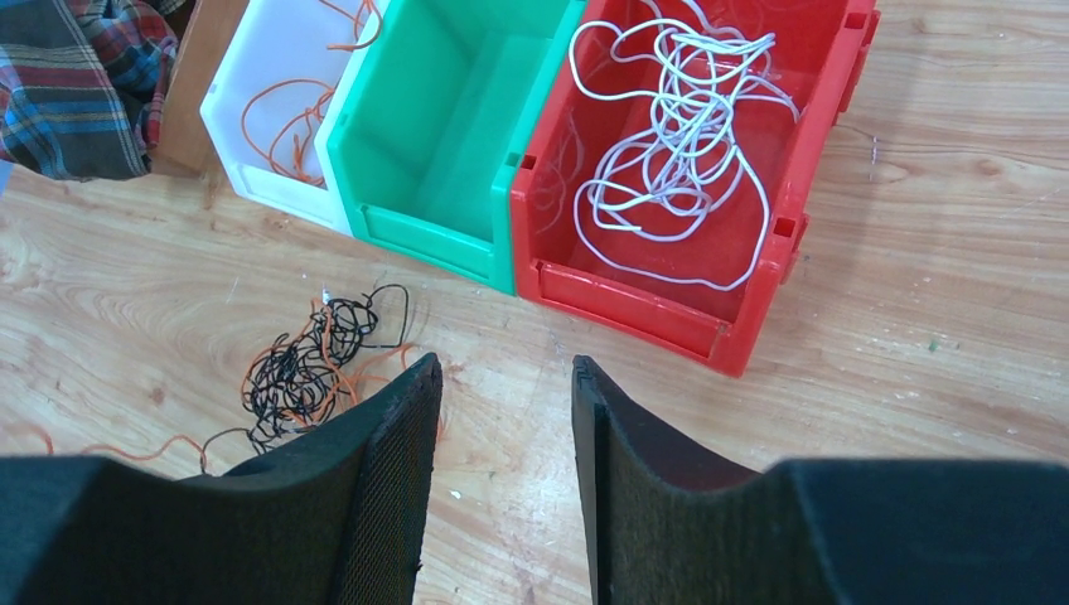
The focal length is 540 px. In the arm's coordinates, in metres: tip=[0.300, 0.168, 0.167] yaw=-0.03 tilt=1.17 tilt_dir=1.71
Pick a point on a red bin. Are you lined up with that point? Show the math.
Red bin: pixel (702, 322)
Going straight down, the gripper lands at: (622, 409)
Gap right in the image ≈ 0.046 m
Gap up in the image ≈ 0.033 m
Image right, in the arm's axes = (cos(yaw), sin(yaw)) = (cos(-0.03), sin(-0.03)) = (1.000, -0.030)
Image up, in the arm's axes = (-sin(yaw), cos(yaw)) = (0.030, 1.000)
Move = gap right × image right + gap up × image up = 0.046 × (1.000, -0.030) + 0.033 × (0.030, 1.000) = (0.047, 0.032) m
Target = tip + move = (0.300, 0.168) + (0.047, 0.032) = (0.347, 0.200) m
Distance to move = √(0.047² + 0.032²) = 0.057 m
Lined up (within 0.02 m)? 0.057 ≥ 0.02, so no
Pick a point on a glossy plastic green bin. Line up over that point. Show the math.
Glossy plastic green bin: pixel (439, 114)
Going straight down, the gripper lands at: (622, 409)
Gap right in the image ≈ -0.111 m
Gap up in the image ≈ 0.193 m
Image right, in the arm's axes = (cos(yaw), sin(yaw)) = (cos(-0.03), sin(-0.03)) = (1.000, -0.030)
Image up, in the arm's axes = (-sin(yaw), cos(yaw)) = (0.030, 1.000)
Move = gap right × image right + gap up × image up = -0.111 × (1.000, -0.030) + 0.193 × (0.030, 1.000) = (-0.105, 0.196) m
Target = tip + move = (0.300, 0.168) + (-0.105, 0.196) = (0.195, 0.364) m
Distance to move = √((-0.105)² + 0.196²) = 0.222 m
Lined up before moving (within 0.02 m)? 0.222 ≥ 0.02, so no
